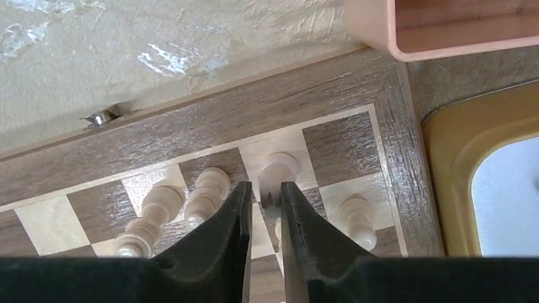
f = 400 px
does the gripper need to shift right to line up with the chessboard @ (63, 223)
No.
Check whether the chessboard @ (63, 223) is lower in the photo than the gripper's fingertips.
Yes.
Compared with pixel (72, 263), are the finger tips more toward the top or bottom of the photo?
Top.
